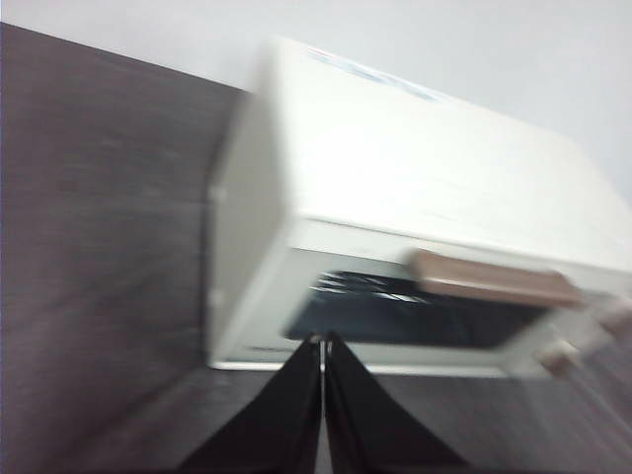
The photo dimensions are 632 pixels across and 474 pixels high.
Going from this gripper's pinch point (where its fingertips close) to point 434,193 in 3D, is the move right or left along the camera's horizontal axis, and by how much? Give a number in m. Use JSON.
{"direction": "right", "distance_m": 0.073}

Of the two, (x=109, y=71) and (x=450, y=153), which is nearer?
(x=450, y=153)

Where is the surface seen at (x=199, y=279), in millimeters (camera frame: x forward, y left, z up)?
(433, 119, -41)

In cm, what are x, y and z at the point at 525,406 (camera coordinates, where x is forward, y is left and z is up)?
(49.4, -22.1, -18.5)

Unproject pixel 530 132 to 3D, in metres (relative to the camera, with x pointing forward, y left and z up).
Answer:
(0.469, -0.216, 0.109)

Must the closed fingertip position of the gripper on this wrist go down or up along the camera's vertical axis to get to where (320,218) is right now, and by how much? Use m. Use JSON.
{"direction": "up", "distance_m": 0.040}

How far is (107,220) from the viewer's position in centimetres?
43.6

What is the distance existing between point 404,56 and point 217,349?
1.743ft

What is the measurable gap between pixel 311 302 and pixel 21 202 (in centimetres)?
29.8

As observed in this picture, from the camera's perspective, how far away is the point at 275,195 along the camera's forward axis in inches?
10.56

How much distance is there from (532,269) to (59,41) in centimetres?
64.5

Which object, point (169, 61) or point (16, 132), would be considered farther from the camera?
point (169, 61)

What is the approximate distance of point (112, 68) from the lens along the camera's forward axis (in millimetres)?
611

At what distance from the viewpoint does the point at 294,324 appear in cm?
32.5

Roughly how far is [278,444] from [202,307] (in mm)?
360

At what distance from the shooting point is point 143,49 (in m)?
0.643

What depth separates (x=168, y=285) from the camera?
0.415 m

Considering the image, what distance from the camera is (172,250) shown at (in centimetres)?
44.3

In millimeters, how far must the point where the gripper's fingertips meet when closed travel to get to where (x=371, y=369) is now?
321

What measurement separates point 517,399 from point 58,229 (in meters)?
0.498

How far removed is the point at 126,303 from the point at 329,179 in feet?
0.755

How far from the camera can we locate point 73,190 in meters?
0.445

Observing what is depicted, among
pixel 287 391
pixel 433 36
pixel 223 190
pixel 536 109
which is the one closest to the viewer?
pixel 287 391

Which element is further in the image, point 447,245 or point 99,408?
point 99,408

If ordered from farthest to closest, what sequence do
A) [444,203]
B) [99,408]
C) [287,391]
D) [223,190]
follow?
[223,190] > [99,408] > [444,203] > [287,391]

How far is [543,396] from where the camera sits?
517mm

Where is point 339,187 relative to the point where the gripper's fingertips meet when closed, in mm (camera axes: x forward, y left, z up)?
(137, -8, 59)
